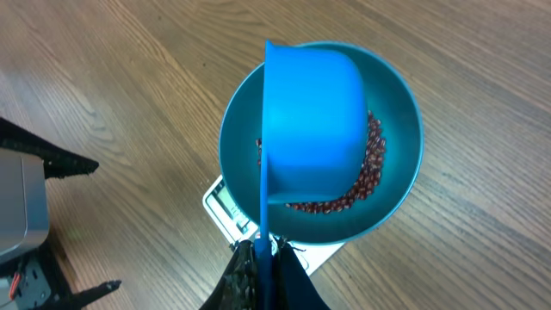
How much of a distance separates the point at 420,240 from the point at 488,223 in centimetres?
6.2

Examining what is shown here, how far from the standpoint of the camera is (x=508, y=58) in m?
0.274

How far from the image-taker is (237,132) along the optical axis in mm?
274

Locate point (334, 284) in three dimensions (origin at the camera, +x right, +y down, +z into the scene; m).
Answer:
(0.066, 0.140, 0.298)

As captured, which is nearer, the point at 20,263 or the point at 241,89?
the point at 241,89

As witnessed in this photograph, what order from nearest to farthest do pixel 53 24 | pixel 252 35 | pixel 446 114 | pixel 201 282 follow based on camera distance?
1. pixel 446 114
2. pixel 201 282
3. pixel 252 35
4. pixel 53 24

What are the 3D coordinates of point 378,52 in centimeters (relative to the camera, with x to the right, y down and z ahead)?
(12.1, -11.6, 32.0)

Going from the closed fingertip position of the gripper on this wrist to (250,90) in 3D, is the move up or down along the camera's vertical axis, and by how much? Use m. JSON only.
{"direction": "up", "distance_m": 0.095}

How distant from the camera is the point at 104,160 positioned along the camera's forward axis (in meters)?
0.447

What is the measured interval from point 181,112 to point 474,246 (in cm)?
38.5

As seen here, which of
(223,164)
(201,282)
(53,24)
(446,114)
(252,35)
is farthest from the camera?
(53,24)

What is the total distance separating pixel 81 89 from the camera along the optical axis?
493mm

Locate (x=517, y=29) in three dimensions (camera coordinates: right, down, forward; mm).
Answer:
(244, -123, 275)

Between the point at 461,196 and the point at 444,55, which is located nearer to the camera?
the point at 461,196

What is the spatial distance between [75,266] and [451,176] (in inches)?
21.10

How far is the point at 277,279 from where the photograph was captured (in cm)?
6.9

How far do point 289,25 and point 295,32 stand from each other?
0.014m

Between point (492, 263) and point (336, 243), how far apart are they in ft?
0.540

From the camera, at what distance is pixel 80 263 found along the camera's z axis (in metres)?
0.431

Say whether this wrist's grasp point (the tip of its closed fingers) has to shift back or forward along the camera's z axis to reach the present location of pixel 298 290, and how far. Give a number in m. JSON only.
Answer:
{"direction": "back", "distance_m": 0.034}

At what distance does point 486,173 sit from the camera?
0.266m

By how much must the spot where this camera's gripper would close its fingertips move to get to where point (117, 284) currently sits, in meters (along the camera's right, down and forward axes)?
(-0.109, 0.057, 0.100)

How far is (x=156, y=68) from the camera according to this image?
438mm

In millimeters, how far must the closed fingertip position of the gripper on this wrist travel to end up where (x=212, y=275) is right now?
292

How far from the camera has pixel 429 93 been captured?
29.5 centimetres

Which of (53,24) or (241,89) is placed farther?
(53,24)

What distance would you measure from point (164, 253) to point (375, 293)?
270 mm
